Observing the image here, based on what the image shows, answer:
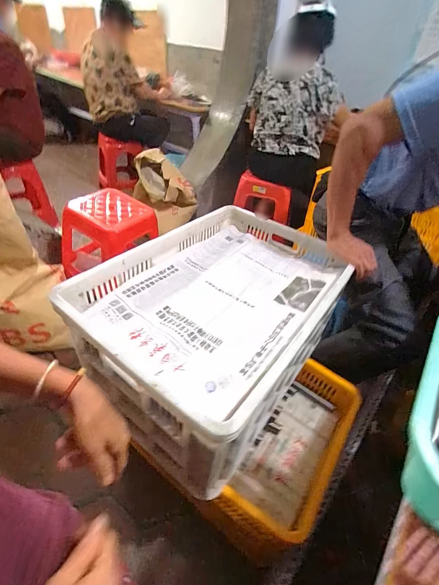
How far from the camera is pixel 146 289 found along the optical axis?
0.664m

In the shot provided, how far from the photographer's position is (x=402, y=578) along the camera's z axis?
0.260 metres

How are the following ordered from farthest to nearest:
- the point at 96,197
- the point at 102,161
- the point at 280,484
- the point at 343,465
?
the point at 102,161, the point at 96,197, the point at 343,465, the point at 280,484

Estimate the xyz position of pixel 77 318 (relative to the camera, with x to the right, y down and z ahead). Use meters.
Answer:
(-0.241, 0.043, 0.499)

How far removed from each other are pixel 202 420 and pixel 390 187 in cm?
70.0

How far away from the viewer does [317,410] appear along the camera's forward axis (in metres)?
0.865

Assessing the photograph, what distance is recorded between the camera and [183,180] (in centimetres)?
173.7

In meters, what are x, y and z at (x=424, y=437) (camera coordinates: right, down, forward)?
(0.178, 0.125, 0.254)

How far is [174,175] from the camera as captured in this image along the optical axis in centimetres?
172.5

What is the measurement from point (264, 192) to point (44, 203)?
4.250 feet

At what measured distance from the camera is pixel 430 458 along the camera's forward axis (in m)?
0.242

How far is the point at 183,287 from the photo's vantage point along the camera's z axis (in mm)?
701

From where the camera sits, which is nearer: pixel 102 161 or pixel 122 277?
pixel 122 277

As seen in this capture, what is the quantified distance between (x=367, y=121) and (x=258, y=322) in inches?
18.40

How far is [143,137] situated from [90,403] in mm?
2471

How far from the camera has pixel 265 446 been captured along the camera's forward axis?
0.767 meters

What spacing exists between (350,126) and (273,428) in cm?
74.4

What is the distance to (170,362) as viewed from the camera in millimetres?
528

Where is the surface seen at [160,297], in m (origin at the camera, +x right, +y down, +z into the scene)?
(-0.131, 0.011, 0.656)

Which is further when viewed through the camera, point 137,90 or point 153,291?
point 137,90

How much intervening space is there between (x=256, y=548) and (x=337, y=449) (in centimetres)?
32.6

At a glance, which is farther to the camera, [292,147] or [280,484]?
[292,147]

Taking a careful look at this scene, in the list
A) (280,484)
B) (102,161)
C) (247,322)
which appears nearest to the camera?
(247,322)
